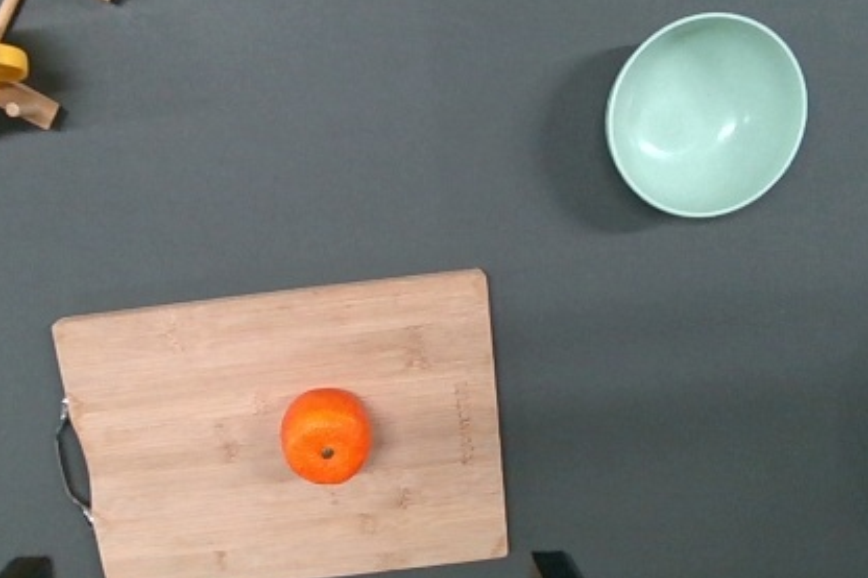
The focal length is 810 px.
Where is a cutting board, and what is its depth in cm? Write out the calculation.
Location: (180, 391)
Opposite edges: (86, 460), (497, 412)
Size in pixels = sqrt((497 - 86)^2 + (460 - 412)^2) = 414 px
Real size ≈ 32.5 cm
Distance = focal length * real size / size in pixels = 810 * 32.5 / 414 = 63.6 cm
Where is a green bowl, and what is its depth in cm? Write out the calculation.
Location: (708, 103)
Opposite edges: (640, 47), (774, 182)
Size in pixels = sqrt((774 - 640)^2 + (182 - 47)^2) = 190 px
Real size ≈ 13.0 cm
Distance = focal length * real size / size in pixels = 810 * 13.0 / 190 = 55.4 cm
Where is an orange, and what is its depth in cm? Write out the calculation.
Location: (324, 428)
Opposite edges: (325, 389), (325, 483)
Size in pixels = 483 - 389 = 94 px
Real size ≈ 6.8 cm
Distance = focal length * real size / size in pixels = 810 * 6.8 / 94 = 58.6 cm
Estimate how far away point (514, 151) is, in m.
0.599
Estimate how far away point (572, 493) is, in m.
0.658
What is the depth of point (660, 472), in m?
0.655
